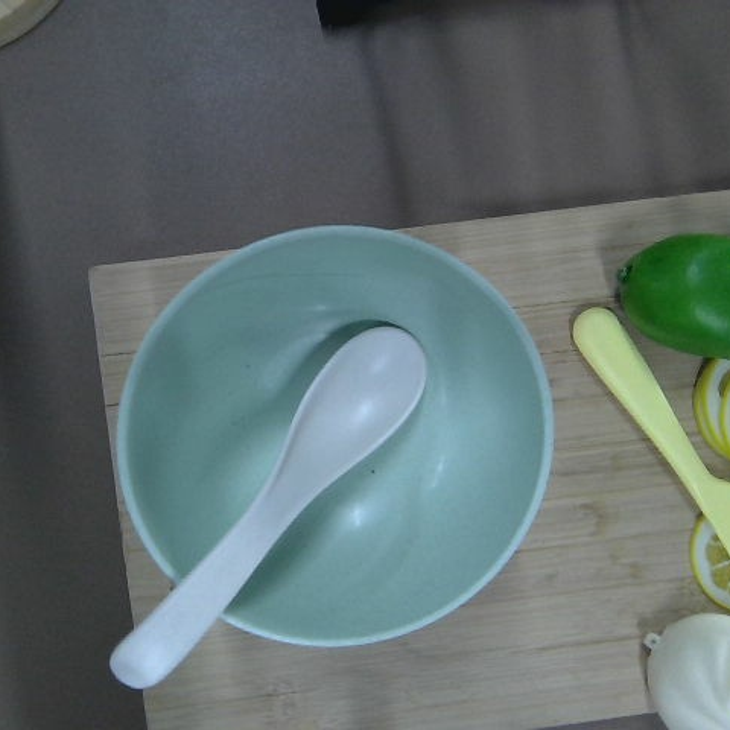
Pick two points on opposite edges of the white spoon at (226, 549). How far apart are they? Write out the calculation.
Real span ≈ 14.8 cm
Edge pixels: (117, 675), (412, 338)
Span in the image = sqrt((412 - 117)^2 + (675 - 338)^2) = 448 px
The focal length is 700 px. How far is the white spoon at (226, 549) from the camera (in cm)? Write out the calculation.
Depth = focal length * real span / span in the image = 700 * 14.8 / 448 = 23.1 cm
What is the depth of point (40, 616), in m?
0.334
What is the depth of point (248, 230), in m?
0.333
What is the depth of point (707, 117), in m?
0.335
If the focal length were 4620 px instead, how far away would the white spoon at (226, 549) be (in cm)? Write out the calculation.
Depth = focal length * real span / span in the image = 4620 * 14.8 / 448 = 152.6 cm
